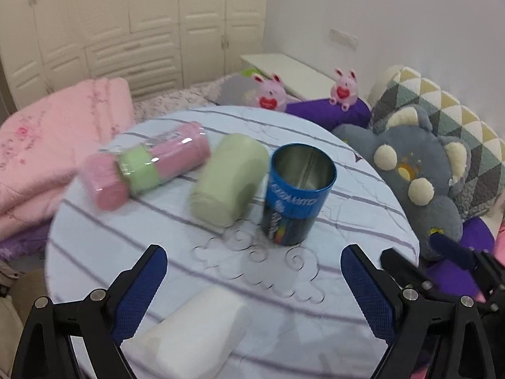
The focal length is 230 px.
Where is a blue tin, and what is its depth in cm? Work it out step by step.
Position in the image: (303, 175)
Endpoints: (266, 190), (326, 200)
Span in pixels = √((326 - 266)² + (200 - 190)²) = 61 px
Real span ≈ 5.7 cm
Depth = focal length · real span / span in pixels = 230 · 5.7 / 61 = 21.5 cm
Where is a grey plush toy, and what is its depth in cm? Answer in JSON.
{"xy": [425, 169], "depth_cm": 59.6}
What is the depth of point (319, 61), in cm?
136.1
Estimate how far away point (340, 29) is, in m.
1.088
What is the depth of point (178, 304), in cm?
20.8
